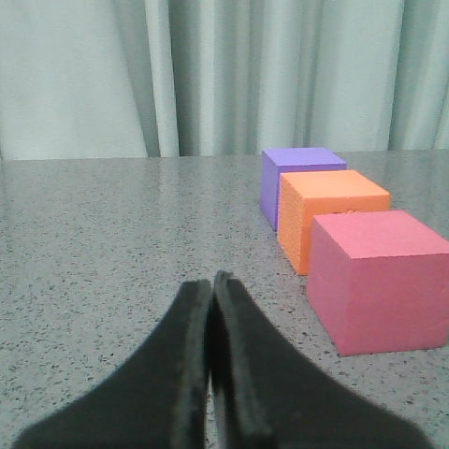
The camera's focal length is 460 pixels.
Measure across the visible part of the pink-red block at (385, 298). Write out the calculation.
True size ≈ 8.0 cm
Edge pixels: (381, 212), (389, 351)
Size in pixels = √((389 − 381)² + (351 − 212)²) = 139 px
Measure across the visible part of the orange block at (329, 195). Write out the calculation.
True size ≈ 8.0 cm
Edge pixels: (278, 237), (358, 173)
Size in pixels = √((358 − 278)² + (237 − 173)²) = 102 px
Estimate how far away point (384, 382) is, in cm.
22.9
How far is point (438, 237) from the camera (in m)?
0.250
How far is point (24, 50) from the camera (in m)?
0.589
